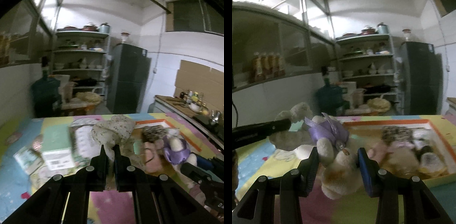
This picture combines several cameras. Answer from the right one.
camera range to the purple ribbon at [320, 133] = 12.5 centimeters.
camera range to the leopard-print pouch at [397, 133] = 25.1 centimeters.
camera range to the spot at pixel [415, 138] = 22.0 centimeters.
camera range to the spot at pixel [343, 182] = 9.3 centimeters.
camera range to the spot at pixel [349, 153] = 11.2 centimeters.
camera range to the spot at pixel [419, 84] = 152.9 centimeters.
